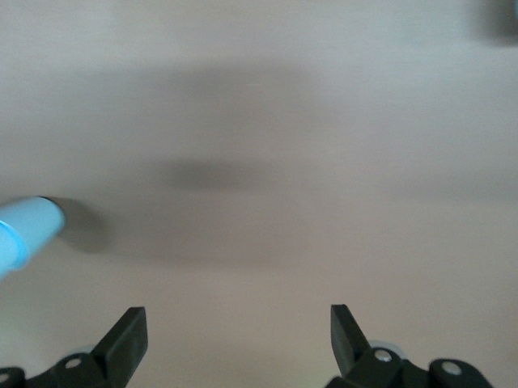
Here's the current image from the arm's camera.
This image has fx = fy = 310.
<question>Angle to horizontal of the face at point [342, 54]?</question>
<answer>0 deg.</answer>
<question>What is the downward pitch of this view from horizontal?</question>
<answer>66 deg.</answer>
